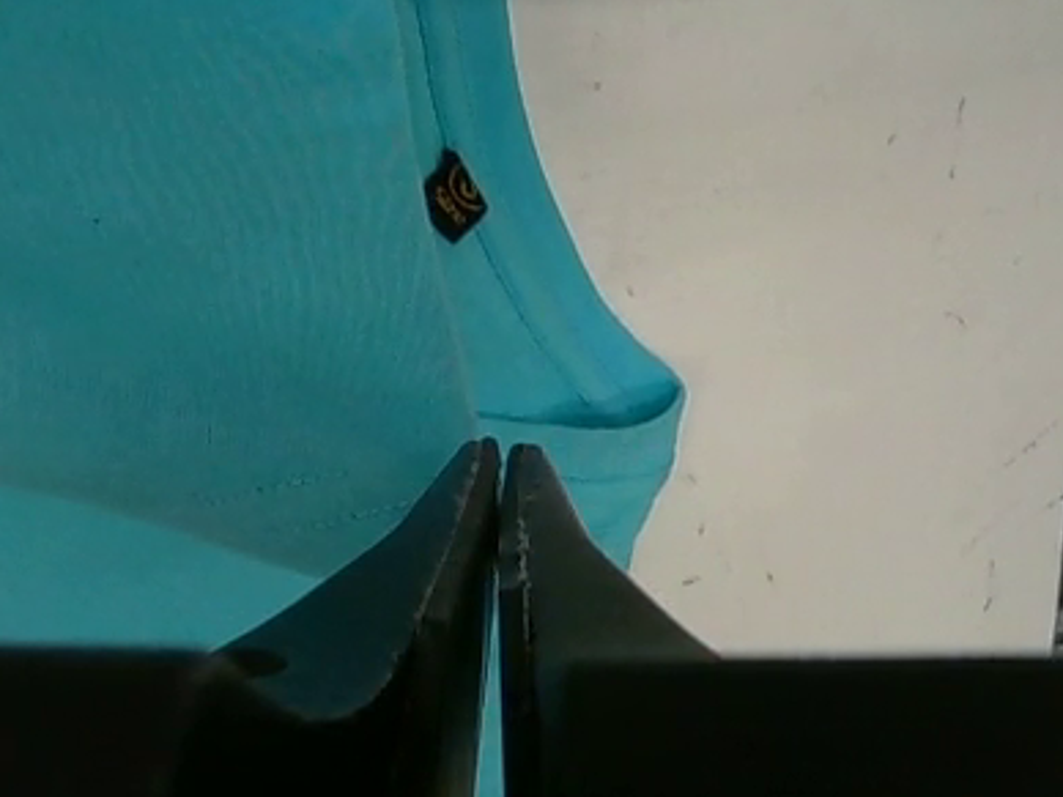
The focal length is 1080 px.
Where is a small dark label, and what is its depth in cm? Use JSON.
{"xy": [456, 204], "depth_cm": 26.9}
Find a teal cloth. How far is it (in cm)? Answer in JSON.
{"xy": [91, 12], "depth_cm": 22.5}
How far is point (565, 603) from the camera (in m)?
0.09
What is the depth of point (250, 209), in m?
0.24
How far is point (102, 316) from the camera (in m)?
0.24
